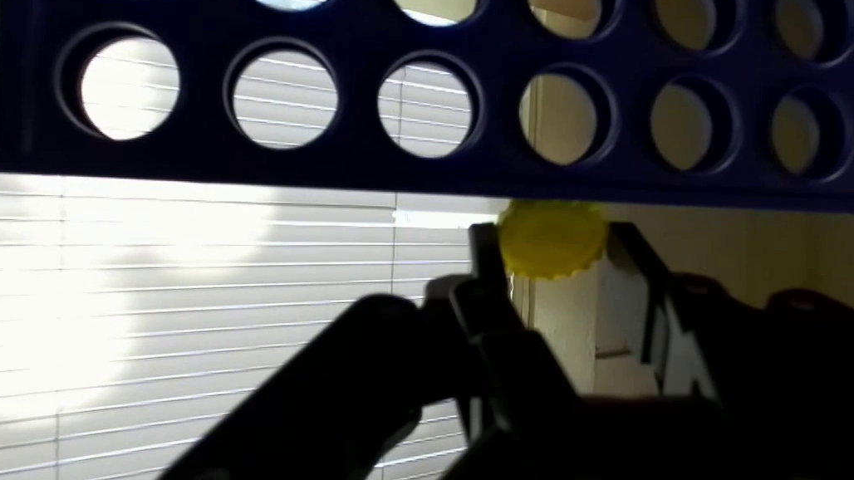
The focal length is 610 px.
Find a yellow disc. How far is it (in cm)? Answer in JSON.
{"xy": [552, 248], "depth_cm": 16.2}
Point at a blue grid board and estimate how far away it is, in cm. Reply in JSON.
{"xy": [492, 40], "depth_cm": 15.5}
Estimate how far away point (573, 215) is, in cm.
16.2
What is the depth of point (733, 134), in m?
0.169
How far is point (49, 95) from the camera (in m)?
0.136
